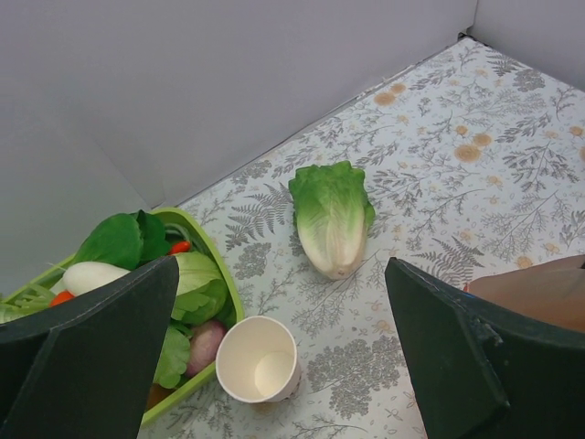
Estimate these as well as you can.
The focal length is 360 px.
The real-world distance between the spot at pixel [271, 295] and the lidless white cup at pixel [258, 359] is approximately 11cm.
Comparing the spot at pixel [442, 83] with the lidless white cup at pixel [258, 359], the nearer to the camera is the lidless white cup at pixel [258, 359].
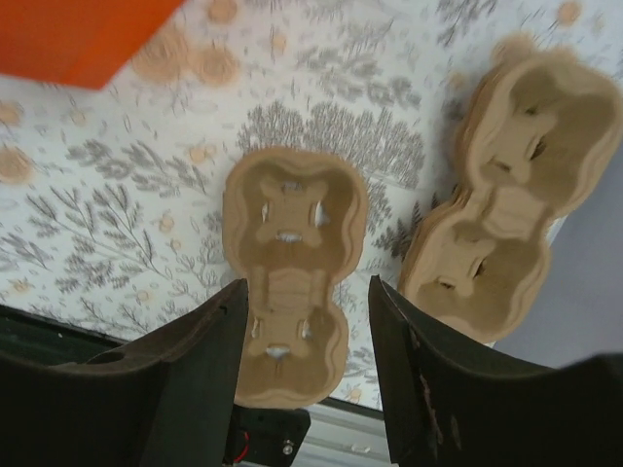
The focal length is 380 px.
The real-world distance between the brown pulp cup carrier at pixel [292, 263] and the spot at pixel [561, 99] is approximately 22cm.
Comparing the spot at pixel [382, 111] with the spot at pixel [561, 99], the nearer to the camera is the spot at pixel [561, 99].
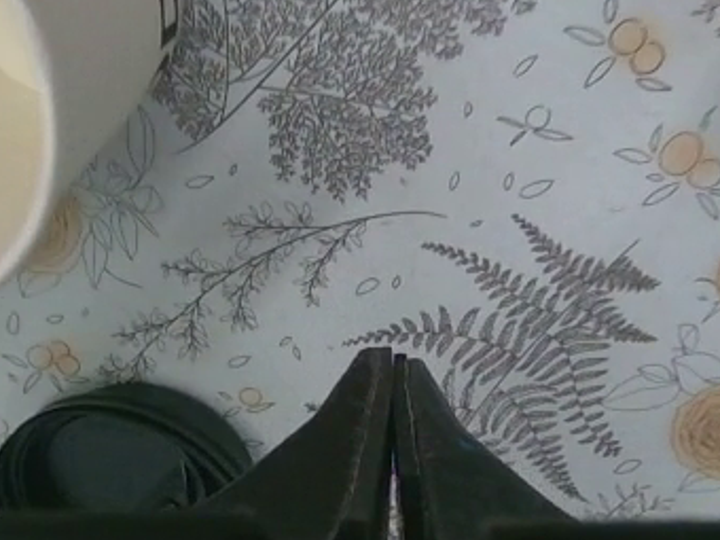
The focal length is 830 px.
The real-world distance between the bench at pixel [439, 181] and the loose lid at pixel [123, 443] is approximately 14cm.
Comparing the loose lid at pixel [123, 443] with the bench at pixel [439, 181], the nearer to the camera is the bench.
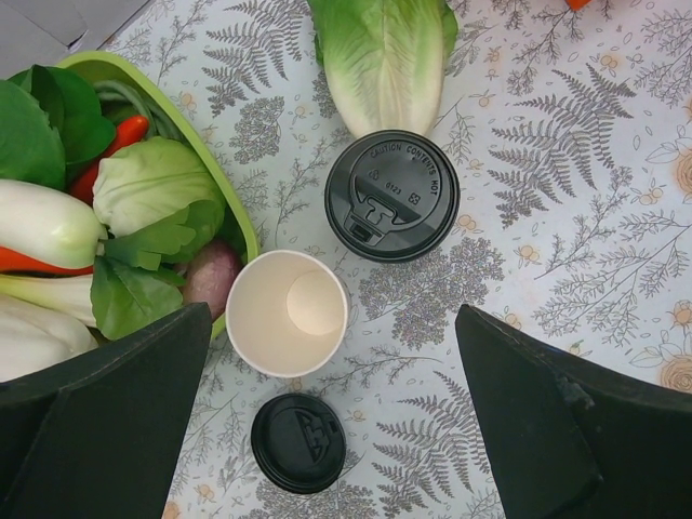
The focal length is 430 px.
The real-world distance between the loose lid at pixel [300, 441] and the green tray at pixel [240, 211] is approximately 22cm.
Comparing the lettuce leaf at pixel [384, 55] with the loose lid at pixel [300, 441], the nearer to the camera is the lettuce leaf.
